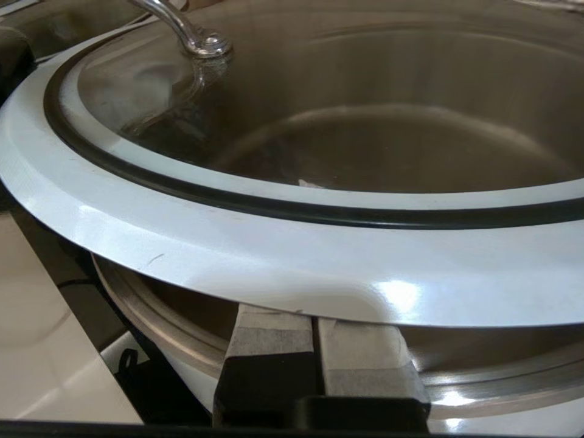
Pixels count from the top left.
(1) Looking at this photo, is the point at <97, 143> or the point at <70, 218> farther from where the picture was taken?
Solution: the point at <97, 143>
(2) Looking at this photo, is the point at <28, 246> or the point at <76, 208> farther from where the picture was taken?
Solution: the point at <28, 246>
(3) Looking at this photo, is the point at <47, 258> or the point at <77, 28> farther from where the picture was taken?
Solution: the point at <77, 28>
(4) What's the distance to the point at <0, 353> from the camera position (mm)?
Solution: 278 millimeters
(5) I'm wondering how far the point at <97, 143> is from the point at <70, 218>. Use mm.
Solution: 33 millimeters
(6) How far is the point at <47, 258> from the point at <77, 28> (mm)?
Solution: 398 millimeters
